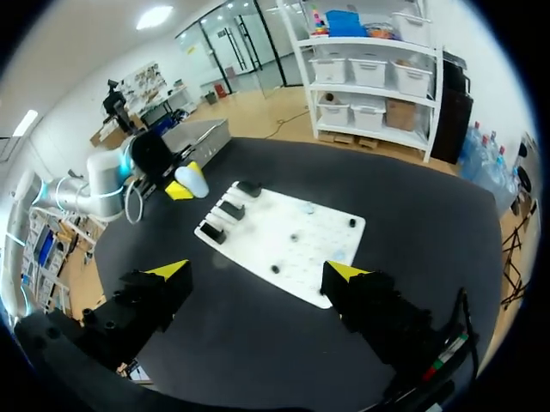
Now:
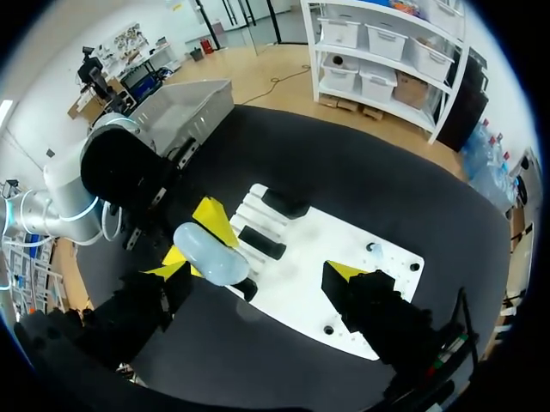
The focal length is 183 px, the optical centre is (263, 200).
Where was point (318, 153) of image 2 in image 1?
[281, 161]
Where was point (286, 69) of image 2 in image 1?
[291, 110]
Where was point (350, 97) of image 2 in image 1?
[345, 130]
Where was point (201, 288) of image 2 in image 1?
[191, 247]
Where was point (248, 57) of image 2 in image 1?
[257, 100]
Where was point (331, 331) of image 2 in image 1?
[275, 269]
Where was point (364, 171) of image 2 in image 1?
[313, 167]
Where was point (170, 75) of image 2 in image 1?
[187, 116]
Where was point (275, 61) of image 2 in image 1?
[281, 103]
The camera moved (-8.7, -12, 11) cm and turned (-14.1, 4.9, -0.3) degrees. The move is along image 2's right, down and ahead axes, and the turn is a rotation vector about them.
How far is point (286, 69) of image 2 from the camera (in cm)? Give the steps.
Same point in image 1: (291, 110)
Lens distortion: too large to triangulate
Depth by eye ≈ 189.4 cm
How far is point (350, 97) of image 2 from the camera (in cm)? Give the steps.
Same point in image 1: (345, 130)
Lens distortion: too large to triangulate
Depth by eye ≈ 122.4 cm
